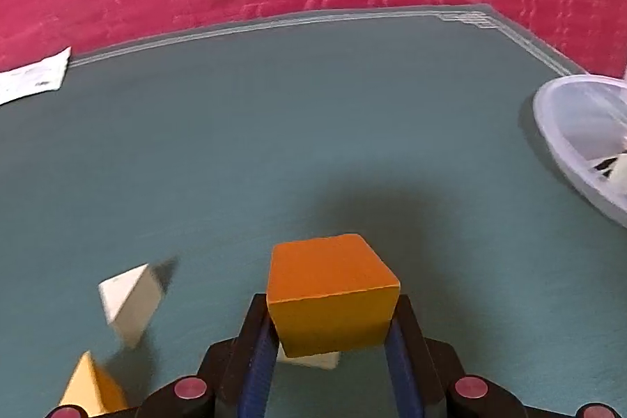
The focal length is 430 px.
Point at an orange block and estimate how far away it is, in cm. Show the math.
Pixel: (330, 290)
Edges: (267, 303), (399, 283)
Apparent span = √((399 − 267)² + (303 − 283)²) = 134 px
Physical span ≈ 3.1 cm
Distance from the camera = focal length × physical span ÷ apparent span = 430 × 3.1 ÷ 134 = 9.9 cm
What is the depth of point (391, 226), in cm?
26.6
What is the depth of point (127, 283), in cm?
19.3
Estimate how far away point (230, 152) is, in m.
0.324
